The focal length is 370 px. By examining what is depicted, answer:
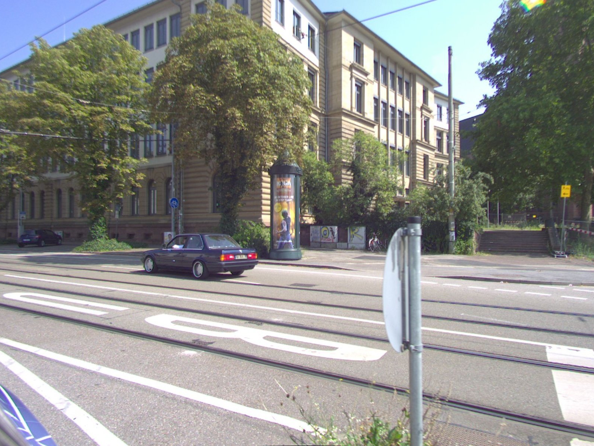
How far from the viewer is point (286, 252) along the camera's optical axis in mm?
17341

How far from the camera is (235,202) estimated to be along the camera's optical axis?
18.8 metres

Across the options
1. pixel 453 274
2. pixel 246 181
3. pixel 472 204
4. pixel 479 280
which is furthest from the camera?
pixel 472 204

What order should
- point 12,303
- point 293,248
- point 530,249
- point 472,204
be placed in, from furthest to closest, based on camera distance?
point 530,249, point 472,204, point 293,248, point 12,303

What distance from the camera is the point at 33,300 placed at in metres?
7.91

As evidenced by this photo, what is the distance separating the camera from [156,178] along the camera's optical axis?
3099cm

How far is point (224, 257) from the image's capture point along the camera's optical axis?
10.2 m

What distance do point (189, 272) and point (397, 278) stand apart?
20.9ft

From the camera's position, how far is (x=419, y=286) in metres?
9.66

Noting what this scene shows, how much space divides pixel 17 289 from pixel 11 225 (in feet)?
143

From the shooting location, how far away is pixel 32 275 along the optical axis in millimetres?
12191

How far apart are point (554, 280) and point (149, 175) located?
29.2 metres

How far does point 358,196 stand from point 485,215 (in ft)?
24.4

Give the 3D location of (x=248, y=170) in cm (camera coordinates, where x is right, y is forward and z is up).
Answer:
(-247, 1896, 262)

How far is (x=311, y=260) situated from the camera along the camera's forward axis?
701 inches

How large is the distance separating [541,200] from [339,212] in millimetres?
26790

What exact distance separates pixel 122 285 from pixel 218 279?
2462 mm

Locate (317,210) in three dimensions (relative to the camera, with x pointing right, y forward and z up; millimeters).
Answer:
(1494, 26182, 878)

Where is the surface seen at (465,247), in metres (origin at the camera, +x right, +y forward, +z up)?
(9.55, 20.74, -1.35)

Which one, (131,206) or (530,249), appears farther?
(131,206)

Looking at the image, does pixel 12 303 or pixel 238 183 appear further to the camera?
pixel 238 183

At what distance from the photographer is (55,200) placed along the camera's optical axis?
39.4 metres

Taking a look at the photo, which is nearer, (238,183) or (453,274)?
(453,274)
